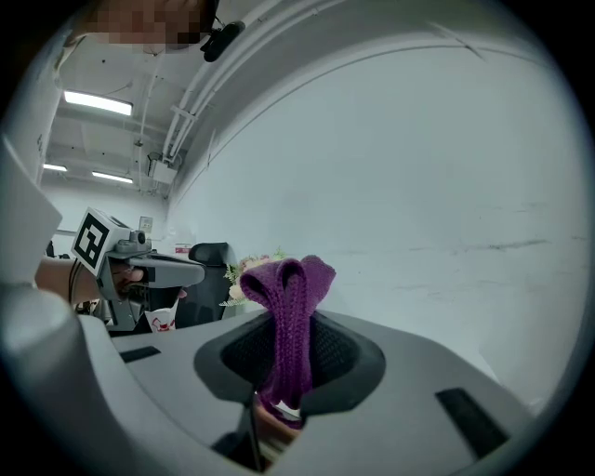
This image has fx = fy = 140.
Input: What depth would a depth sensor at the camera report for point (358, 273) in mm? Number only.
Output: 411
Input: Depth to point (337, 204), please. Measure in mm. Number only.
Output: 474
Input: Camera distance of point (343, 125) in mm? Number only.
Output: 477
